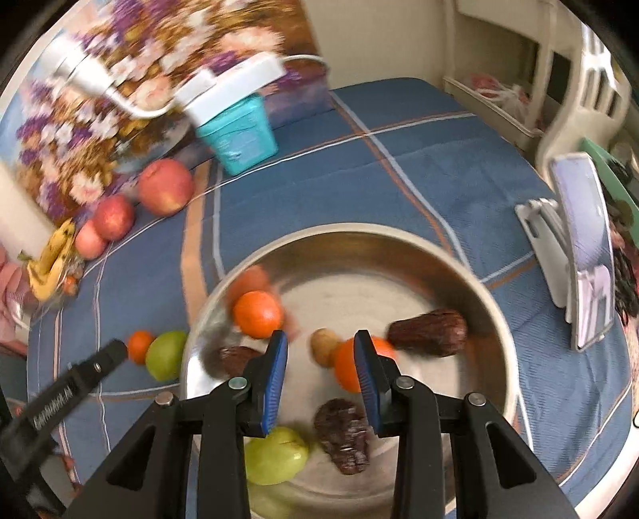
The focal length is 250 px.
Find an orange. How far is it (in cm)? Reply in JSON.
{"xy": [258, 314], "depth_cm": 16.6}
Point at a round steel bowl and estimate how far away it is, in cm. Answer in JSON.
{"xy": [344, 278], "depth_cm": 19.1}
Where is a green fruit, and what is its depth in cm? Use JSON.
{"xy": [163, 361], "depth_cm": 16.7}
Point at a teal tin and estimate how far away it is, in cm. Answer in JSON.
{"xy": [240, 135], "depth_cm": 23.8}
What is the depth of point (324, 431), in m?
0.123
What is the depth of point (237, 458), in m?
0.045
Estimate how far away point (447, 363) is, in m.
0.149
